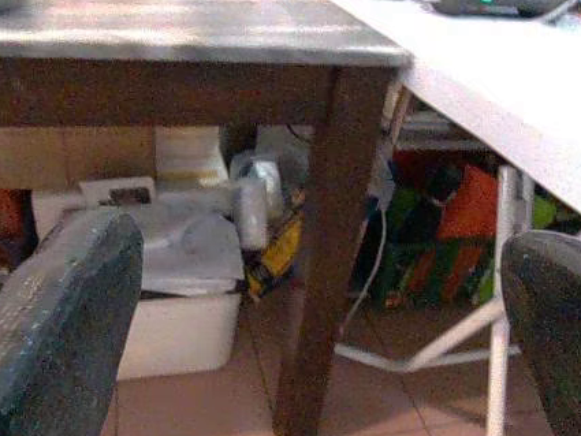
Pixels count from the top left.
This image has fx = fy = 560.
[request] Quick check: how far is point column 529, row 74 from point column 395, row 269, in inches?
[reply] 26 inches
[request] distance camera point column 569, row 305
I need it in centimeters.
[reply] 8 centimeters
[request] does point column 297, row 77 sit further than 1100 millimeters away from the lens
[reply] no
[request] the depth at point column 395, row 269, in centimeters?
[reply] 118 centimeters
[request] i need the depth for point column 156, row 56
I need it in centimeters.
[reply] 51 centimeters
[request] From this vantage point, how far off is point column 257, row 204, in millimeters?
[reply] 1121 millimeters
